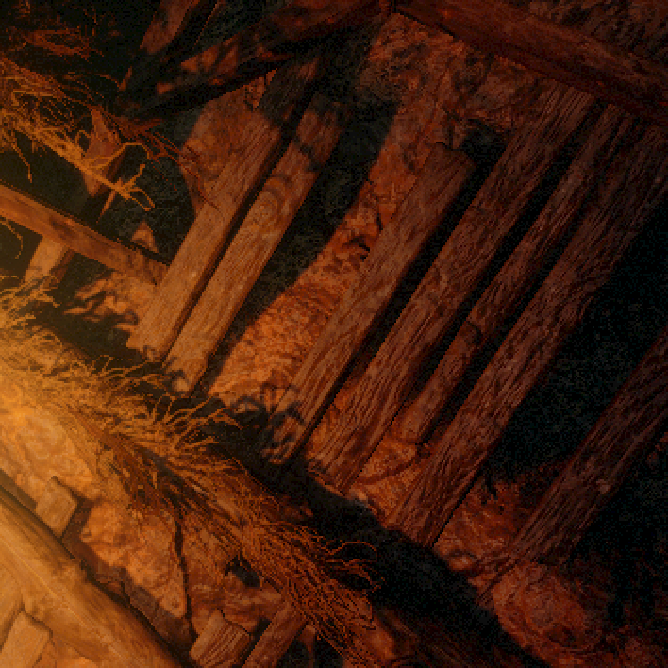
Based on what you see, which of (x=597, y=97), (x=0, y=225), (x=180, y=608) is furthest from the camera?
(x=180, y=608)

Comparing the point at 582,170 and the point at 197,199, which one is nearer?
the point at 582,170

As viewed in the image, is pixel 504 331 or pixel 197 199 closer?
pixel 504 331

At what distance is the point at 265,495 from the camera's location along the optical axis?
307cm

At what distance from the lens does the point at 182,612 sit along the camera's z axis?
3.68 meters

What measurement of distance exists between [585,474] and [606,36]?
2058 mm

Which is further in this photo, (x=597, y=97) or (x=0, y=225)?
(x=0, y=225)

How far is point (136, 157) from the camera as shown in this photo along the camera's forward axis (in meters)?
3.92

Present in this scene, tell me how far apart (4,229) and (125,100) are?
1060 mm

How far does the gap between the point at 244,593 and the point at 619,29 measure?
3.57 meters

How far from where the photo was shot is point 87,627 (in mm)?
3182

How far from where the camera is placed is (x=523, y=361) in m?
3.13

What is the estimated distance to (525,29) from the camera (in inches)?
113

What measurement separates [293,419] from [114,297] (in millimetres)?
1476

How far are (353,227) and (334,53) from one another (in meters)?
0.96

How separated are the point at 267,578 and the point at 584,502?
1574mm

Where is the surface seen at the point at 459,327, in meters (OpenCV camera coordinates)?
(0.66, -0.04, 3.53)

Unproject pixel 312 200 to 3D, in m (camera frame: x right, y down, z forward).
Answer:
(-0.16, -0.82, 3.74)

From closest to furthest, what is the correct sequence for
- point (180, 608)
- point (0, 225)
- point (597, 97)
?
point (597, 97) → point (0, 225) → point (180, 608)

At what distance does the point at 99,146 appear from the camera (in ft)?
10.7

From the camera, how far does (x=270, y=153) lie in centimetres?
336

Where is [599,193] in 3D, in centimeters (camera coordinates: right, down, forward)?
(131, -72, 334)

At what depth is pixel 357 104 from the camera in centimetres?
362
